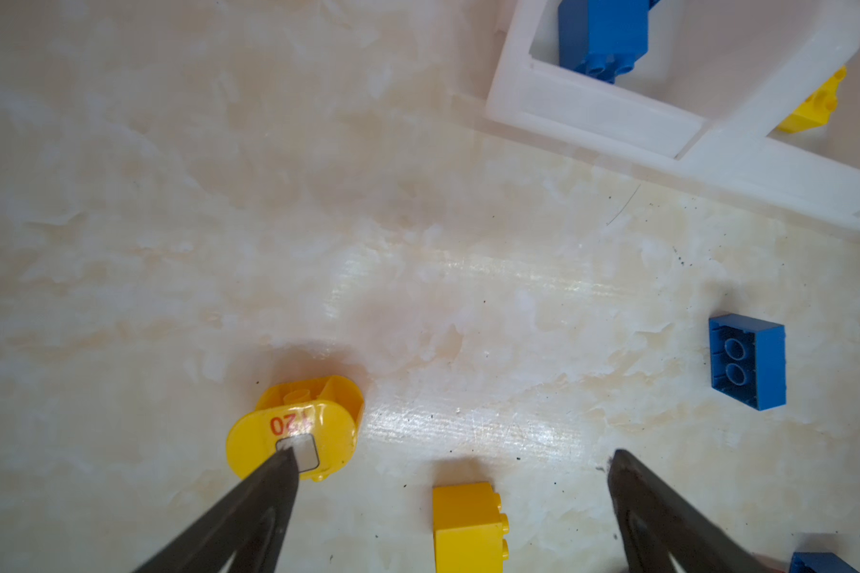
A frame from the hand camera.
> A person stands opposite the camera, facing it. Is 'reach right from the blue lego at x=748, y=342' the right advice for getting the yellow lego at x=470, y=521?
yes
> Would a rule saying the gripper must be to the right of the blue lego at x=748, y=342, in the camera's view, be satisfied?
no
